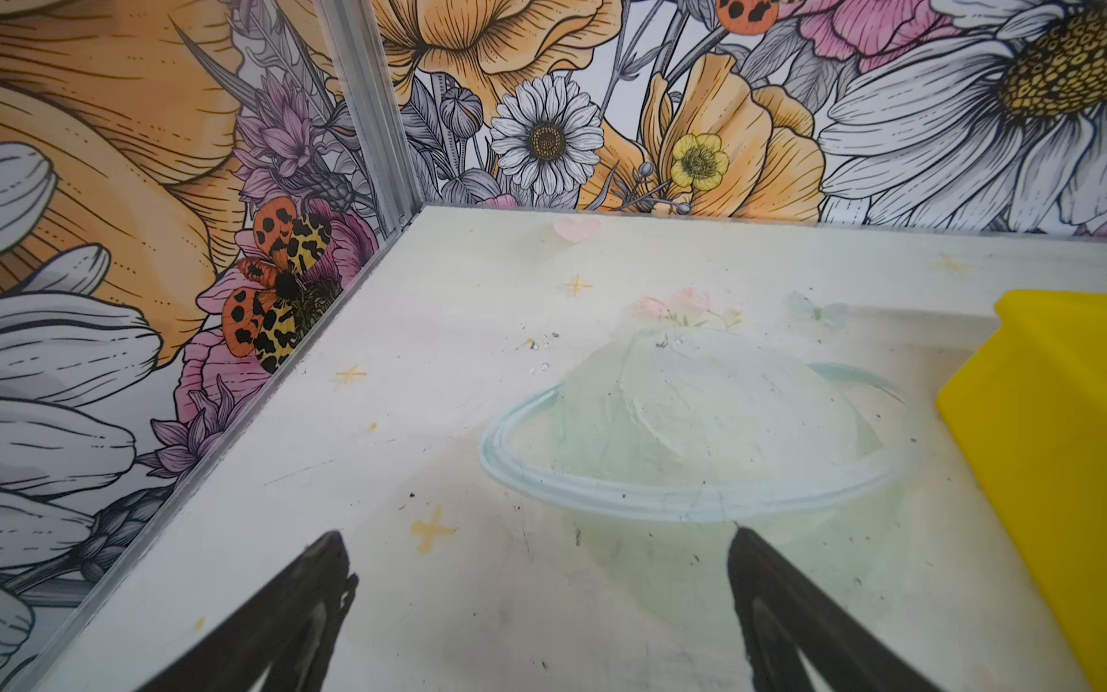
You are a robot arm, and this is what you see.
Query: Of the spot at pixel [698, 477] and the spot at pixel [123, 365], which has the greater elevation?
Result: spot at pixel [123, 365]
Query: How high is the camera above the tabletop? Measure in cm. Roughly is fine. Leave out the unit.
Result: 21
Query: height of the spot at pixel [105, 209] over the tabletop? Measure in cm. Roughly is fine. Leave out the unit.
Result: 12
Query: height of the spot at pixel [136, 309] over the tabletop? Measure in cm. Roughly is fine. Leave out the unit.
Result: 7
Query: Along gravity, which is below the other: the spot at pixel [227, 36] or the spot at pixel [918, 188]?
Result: spot at pixel [918, 188]
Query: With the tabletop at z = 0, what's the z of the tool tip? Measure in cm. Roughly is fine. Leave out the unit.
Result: 11
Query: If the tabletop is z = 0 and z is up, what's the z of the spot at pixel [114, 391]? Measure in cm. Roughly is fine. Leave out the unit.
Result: 4
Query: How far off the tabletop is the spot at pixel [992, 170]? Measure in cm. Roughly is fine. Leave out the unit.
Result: 4
